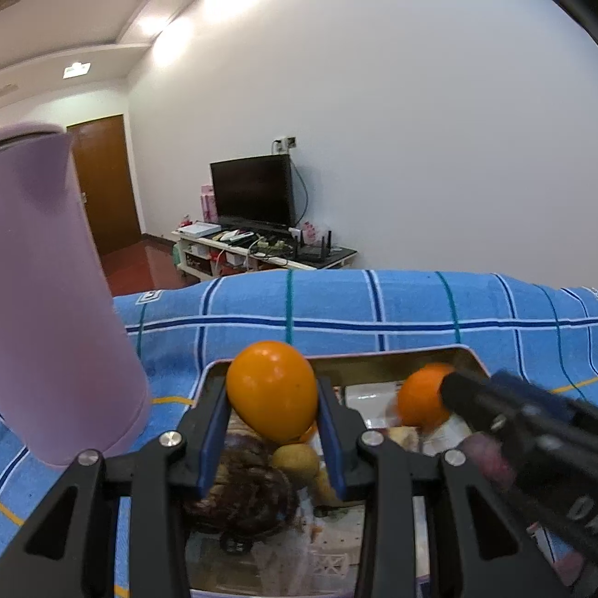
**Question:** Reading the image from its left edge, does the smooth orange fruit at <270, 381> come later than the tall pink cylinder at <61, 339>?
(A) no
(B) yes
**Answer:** B

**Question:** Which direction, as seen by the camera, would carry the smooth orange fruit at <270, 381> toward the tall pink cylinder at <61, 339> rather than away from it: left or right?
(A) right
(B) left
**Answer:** B

